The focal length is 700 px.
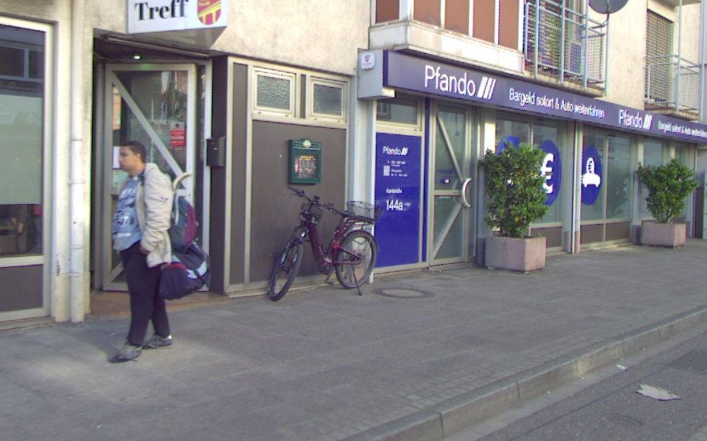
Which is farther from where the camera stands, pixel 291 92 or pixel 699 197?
pixel 699 197

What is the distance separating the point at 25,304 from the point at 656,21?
1612cm

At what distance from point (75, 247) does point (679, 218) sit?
16991mm

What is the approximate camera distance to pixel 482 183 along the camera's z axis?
1165cm

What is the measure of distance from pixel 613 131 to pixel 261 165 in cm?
1176

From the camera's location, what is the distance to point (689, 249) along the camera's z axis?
50.5ft

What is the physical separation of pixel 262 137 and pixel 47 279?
2924mm

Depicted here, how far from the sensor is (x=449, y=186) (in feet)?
36.4

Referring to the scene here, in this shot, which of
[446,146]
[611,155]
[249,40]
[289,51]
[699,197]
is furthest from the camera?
[699,197]

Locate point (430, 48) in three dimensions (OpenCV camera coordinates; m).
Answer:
(0.96, -2.13, 9.17)

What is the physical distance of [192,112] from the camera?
24.2ft

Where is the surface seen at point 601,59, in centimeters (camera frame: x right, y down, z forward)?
(496, -318, 1500)

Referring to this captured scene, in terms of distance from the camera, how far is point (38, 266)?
5873 millimetres

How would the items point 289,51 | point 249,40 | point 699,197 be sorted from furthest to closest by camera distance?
point 699,197 > point 289,51 > point 249,40

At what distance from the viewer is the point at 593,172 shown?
15169mm

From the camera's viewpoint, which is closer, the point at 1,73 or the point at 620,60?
the point at 1,73

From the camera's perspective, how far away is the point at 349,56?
884 cm

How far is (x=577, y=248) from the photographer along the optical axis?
561 inches

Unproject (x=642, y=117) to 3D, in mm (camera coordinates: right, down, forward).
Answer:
(5899, -2066, 15485)

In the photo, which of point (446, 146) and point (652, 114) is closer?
point (446, 146)

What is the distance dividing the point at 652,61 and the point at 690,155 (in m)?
3.98

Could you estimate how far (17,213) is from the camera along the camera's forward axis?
6412mm

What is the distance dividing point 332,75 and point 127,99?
2638 mm
